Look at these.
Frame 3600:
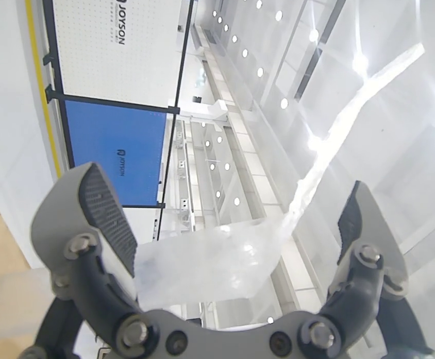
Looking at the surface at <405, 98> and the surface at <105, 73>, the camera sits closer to the surface at <105, 73>.
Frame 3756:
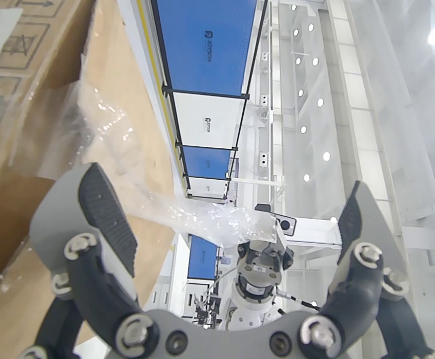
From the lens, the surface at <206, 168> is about 5.00 m away.
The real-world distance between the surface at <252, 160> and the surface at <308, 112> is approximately 2.06 m.
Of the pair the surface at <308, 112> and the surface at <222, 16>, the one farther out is the surface at <308, 112>.
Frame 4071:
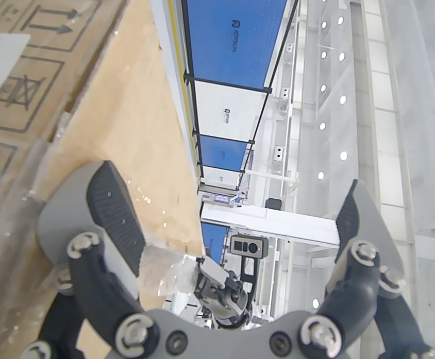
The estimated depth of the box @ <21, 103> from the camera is 0.09 m.
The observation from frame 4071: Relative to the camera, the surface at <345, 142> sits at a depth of 5.78 m.
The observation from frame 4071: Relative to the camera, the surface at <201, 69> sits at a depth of 2.99 m.
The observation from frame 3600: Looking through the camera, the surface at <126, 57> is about 2.07 m away.
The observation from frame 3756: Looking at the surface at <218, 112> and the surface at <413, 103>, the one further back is the surface at <413, 103>.
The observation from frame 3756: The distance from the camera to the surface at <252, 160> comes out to 6.68 m.
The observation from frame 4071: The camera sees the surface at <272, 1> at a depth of 2.05 m.
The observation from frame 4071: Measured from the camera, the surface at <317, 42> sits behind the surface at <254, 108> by 3.21 m.
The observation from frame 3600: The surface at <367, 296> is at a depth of 0.07 m.
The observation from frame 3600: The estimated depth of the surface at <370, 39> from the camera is 4.02 m.
